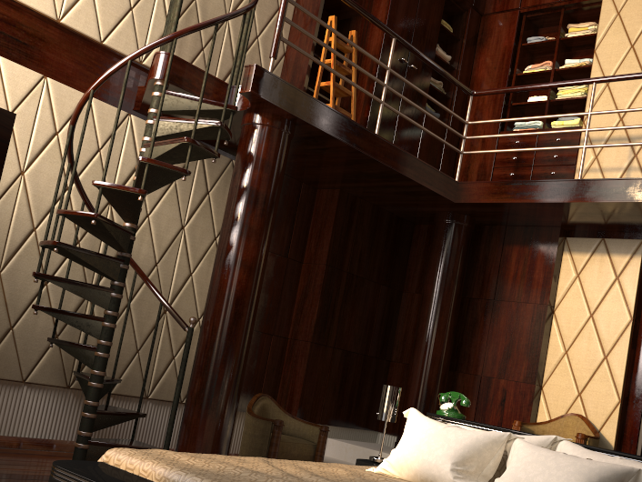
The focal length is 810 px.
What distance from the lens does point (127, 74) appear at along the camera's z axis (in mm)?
4226

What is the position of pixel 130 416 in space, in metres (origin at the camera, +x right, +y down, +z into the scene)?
(-1.10, 1.02, 4.61)

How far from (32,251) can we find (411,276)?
3392mm

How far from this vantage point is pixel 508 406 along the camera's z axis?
240 inches

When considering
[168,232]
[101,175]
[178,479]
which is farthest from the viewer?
[168,232]

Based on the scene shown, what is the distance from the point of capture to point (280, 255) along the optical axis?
6206mm

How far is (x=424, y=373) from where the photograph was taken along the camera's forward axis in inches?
245

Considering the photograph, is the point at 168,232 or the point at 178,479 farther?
the point at 168,232

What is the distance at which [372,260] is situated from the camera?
21.9ft

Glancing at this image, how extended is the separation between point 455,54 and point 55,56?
3715 mm

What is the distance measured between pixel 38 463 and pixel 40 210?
1450 mm

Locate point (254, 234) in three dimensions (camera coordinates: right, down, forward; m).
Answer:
(-0.39, -0.04, 4.71)

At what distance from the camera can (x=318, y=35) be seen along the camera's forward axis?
6372 mm

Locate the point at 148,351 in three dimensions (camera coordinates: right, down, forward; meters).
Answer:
(-1.15, 0.73, 5.31)

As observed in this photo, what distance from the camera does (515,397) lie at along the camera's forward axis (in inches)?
240

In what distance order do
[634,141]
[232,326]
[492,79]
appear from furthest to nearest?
[492,79]
[634,141]
[232,326]

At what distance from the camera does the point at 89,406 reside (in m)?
4.32

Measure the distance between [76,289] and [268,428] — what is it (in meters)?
1.53

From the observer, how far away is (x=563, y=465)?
2864mm

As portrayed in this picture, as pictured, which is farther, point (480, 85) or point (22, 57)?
point (480, 85)

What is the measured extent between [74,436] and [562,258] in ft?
12.4

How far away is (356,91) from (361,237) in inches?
47.0

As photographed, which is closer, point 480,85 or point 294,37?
point 294,37
